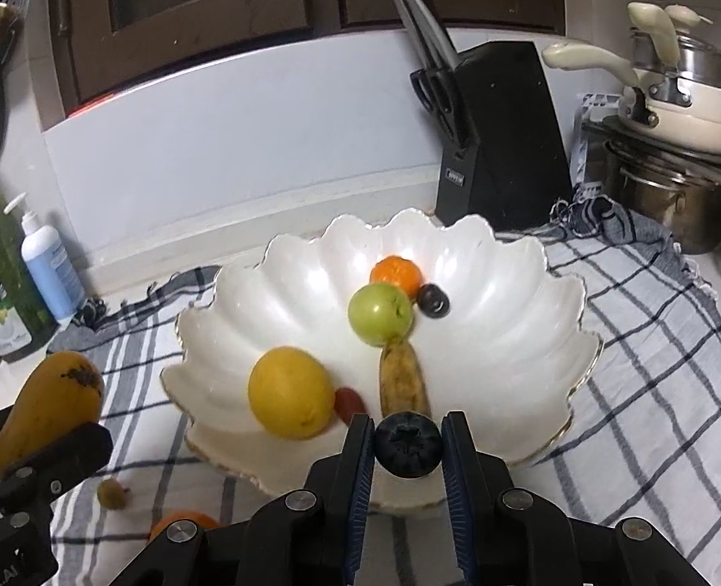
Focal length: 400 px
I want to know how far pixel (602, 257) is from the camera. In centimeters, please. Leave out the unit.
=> 38.8
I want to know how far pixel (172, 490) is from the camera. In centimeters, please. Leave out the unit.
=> 23.1
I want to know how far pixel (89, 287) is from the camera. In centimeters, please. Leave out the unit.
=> 47.6
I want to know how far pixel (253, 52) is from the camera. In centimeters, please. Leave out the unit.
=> 39.7
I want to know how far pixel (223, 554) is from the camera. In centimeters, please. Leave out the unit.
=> 6.3
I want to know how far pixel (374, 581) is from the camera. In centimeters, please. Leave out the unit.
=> 17.0
